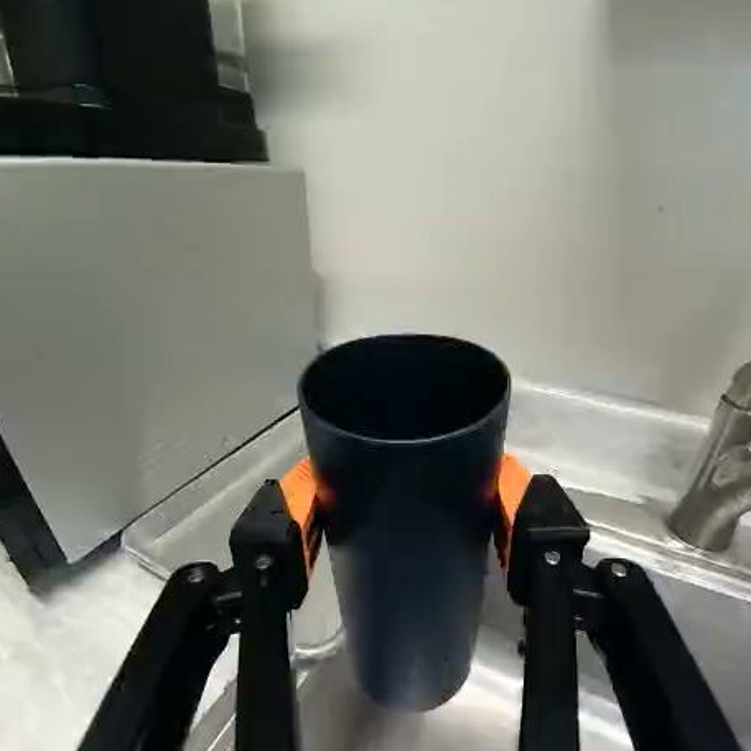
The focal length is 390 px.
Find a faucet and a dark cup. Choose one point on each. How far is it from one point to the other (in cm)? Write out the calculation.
Faucet: pixel (741, 471), depth: about 31.5 cm
Dark cup: pixel (401, 410), depth: about 17.6 cm
Offset in the image plane: about 28.1 cm
Depth offset = 31.5 - 17.6 = 13.9 cm
Straight-line distance = sqrt(offset in the image plane^2 + depth offset^2) = sqrt(28.1^2 + 13.9^2) = 31.3 cm
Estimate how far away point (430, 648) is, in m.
0.151
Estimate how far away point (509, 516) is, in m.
0.134
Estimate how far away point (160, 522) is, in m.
0.378
